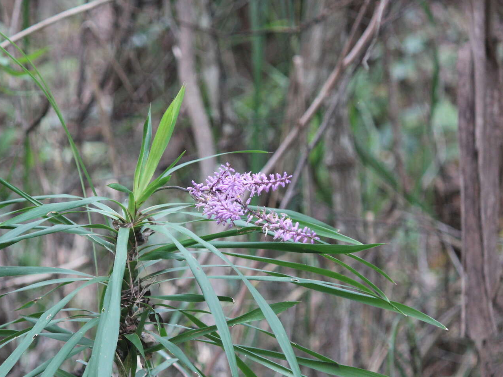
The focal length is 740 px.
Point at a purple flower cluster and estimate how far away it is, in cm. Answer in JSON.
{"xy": [237, 199], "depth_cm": 101.5}
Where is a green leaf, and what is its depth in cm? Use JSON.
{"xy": [106, 339], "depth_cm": 85.0}
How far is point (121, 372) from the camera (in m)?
1.055
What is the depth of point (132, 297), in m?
1.036
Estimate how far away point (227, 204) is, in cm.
99.2
